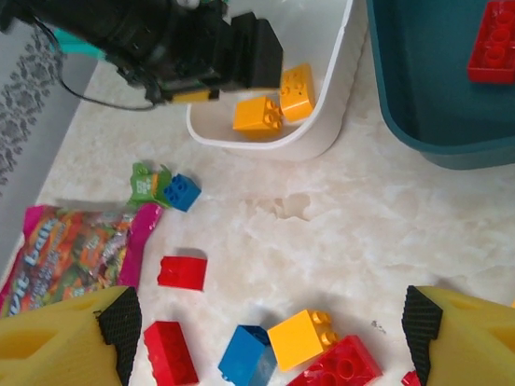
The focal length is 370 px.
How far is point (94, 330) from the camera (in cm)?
7.1
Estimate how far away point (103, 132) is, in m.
0.601
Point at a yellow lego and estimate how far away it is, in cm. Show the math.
Pixel: (299, 337)
Opposite edges: (274, 352), (330, 322)
Span in pixels = √((330 - 274)² + (352 - 322)²) = 64 px
Actual span ≈ 4.9 cm
Distance = focal length × actual span / span in pixels = 370 × 4.9 / 64 = 28.3 cm
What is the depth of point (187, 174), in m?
0.450
